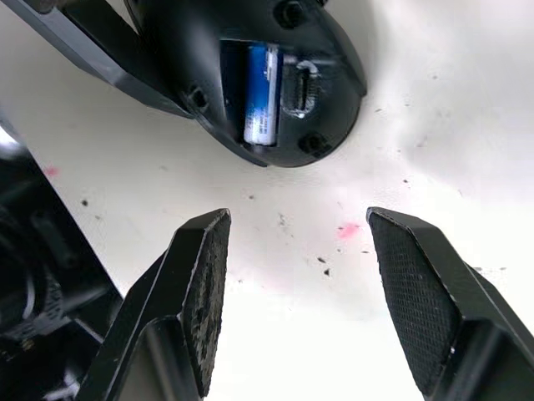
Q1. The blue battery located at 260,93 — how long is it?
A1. approx. 3.3 centimeters

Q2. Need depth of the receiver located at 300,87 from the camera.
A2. approx. 10.8 centimeters

